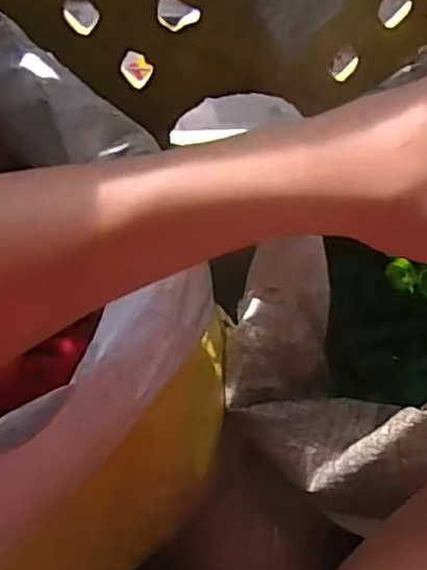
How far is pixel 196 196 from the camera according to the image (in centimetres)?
23.8

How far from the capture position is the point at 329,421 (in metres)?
0.584

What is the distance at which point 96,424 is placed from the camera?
1.217ft

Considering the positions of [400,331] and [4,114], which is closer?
[4,114]

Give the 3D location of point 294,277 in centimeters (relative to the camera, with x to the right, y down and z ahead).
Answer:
(7.7, -0.7, 61.6)

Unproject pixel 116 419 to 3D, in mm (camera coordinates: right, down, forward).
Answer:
(-54, 76, 381)

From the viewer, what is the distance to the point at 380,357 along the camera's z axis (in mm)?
634

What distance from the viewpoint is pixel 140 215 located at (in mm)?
239

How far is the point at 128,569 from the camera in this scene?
0.500 meters

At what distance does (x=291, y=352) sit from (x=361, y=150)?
394mm

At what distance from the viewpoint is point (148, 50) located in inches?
25.57

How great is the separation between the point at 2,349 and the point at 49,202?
7.9cm

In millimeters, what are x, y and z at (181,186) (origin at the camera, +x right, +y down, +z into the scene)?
(-10, -35, 237)

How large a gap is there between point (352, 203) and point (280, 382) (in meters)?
0.389

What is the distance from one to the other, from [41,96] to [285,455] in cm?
34.8

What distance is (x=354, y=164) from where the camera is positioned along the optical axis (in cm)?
23.3

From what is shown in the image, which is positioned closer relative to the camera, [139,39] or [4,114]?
[4,114]

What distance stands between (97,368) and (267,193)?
6.29 inches

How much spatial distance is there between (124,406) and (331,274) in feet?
1.015

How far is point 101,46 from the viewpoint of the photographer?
2.121 feet
